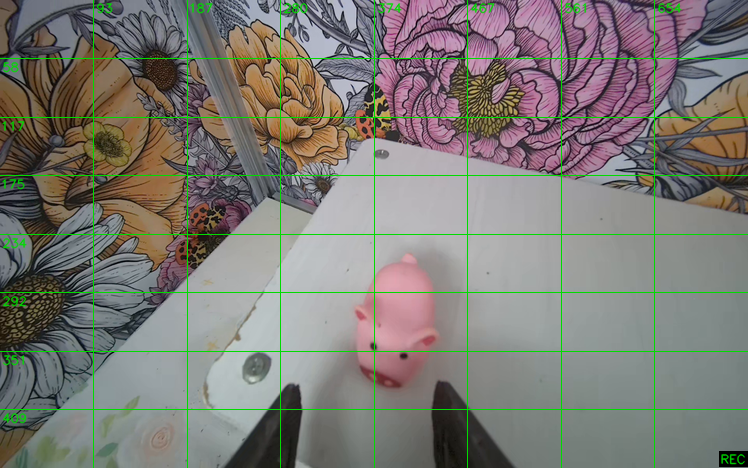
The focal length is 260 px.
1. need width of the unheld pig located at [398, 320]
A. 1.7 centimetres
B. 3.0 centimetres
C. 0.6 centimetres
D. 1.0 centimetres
B
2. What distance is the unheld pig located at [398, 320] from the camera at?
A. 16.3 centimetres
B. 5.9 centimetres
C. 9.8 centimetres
C
